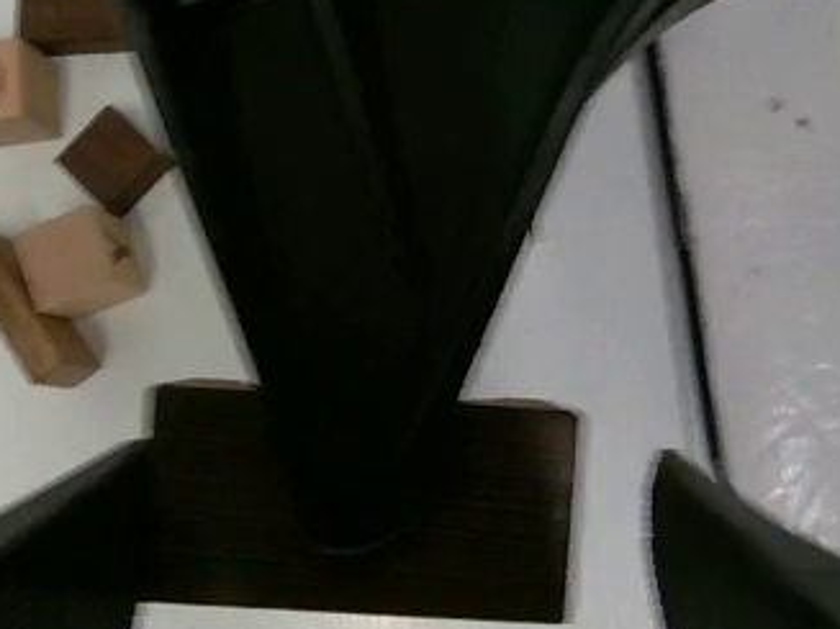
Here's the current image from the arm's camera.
Q1. If someone looks at this photo as it is, which side, left or right, should they search for the dark brown block located at (x=114, y=160)?
A1. left

Q2. Someone sees this photo directly on a screen. Which half, right or left, should they look at to find the dark brown block located at (x=114, y=160)?
A2. left

